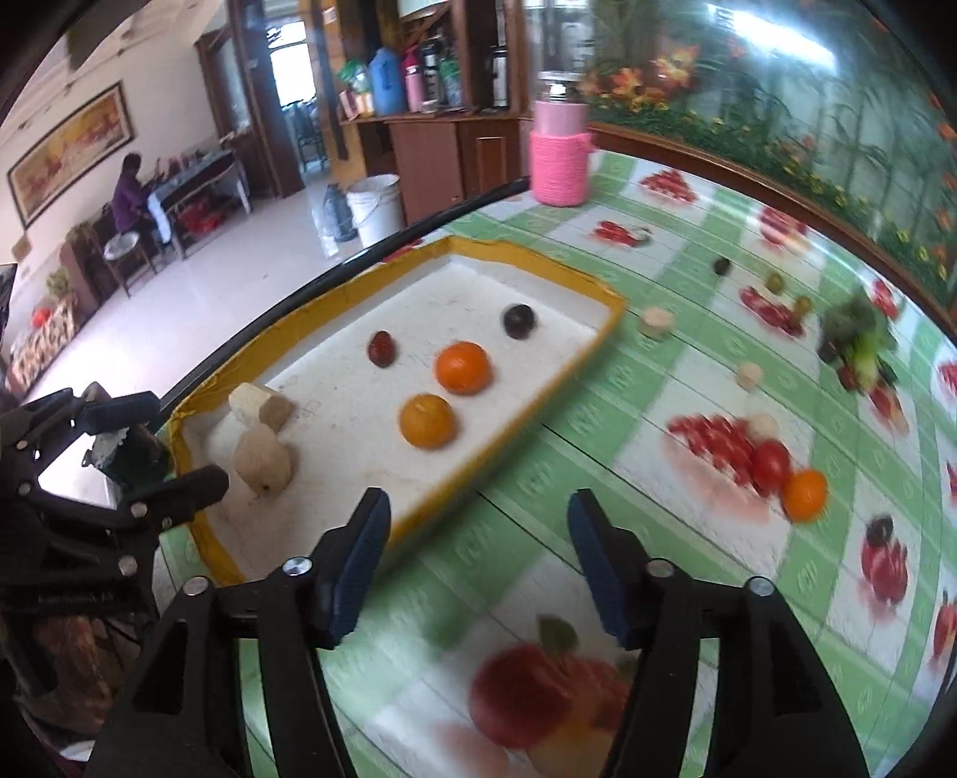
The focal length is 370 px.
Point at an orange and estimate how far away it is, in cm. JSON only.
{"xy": [463, 368], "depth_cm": 22.4}
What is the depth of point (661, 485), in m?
0.192
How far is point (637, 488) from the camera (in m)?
0.193
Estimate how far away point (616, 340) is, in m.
0.265
